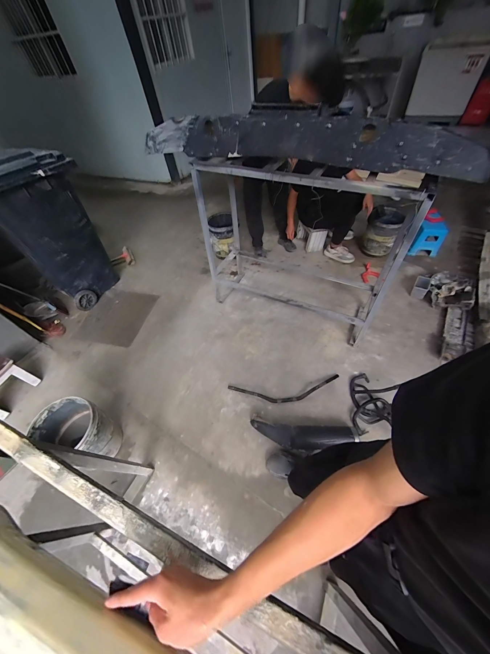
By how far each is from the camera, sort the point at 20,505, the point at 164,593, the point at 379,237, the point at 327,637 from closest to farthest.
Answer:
the point at 164,593 < the point at 327,637 < the point at 20,505 < the point at 379,237

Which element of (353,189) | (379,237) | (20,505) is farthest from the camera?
(379,237)

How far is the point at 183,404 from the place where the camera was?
1.48 meters

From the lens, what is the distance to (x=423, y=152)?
0.92 m

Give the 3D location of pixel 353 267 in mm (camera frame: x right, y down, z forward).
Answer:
(934, -512, 2122)

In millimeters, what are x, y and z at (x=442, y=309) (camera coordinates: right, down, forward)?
(1438, -128, 1789)

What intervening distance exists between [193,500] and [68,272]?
5.740 ft

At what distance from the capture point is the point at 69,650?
29.3 centimetres

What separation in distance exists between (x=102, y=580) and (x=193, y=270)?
6.813 feet

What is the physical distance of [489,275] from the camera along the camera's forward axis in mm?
1797

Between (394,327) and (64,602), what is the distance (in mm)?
1963

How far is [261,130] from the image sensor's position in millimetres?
1191

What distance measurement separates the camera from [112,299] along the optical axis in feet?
6.81

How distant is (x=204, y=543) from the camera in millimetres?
1122

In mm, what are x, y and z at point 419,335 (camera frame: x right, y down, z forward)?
(1202, 56, 1697)

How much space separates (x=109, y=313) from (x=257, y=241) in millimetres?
1446

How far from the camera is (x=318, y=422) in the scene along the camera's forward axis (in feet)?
4.62

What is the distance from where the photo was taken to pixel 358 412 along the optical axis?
1.42 meters

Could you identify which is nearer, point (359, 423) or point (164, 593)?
point (164, 593)

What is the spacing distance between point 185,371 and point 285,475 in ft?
2.77

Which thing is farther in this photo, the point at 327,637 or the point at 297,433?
the point at 297,433

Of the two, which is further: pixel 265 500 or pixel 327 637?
pixel 265 500

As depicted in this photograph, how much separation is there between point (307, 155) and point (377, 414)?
137.4 cm
